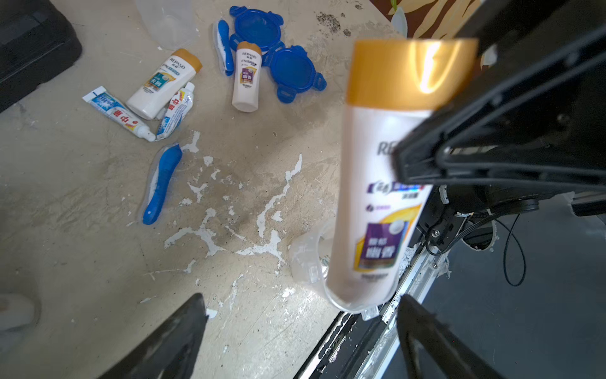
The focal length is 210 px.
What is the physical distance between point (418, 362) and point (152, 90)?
37.8 cm

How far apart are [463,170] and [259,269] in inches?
10.52

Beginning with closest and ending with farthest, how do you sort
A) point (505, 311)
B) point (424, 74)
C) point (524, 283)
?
1. point (424, 74)
2. point (505, 311)
3. point (524, 283)

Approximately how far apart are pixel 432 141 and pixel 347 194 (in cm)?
3.3

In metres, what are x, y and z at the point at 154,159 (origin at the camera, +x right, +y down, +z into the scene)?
(-0.203, -0.036, 0.294)

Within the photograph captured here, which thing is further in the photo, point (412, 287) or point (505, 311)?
point (505, 311)

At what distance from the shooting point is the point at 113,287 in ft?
0.802

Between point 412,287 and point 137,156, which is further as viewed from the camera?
point 412,287

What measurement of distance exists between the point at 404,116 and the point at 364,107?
0.51 inches

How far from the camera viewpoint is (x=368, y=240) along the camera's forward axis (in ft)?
0.291

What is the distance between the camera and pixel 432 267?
35.5cm

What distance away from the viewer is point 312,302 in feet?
0.972

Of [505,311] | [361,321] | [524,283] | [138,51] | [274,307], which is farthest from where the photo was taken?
[524,283]

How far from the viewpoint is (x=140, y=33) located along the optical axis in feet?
1.125

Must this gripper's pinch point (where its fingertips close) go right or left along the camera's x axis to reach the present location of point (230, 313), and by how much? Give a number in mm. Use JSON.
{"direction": "left", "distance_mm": 89}

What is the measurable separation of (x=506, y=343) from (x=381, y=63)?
508 millimetres

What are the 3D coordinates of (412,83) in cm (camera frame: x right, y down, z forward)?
(3.3, -2.9, 6.3)

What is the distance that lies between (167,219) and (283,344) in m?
0.213

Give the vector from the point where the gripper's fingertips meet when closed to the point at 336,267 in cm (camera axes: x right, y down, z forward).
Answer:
(1.8, -1.3, 1.0)

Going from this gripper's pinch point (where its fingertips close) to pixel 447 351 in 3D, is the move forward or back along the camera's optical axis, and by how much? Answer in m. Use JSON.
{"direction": "back", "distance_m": 0.030}

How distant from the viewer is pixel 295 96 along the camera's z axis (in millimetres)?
379

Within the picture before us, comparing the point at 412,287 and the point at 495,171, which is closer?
the point at 495,171

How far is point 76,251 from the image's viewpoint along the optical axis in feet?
0.805

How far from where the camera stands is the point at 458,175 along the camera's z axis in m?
0.076

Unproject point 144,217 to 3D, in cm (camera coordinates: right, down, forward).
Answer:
(-19.2, 3.5, 26.0)

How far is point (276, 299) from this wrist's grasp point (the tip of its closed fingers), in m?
0.213

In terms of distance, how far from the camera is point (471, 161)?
7.3 centimetres
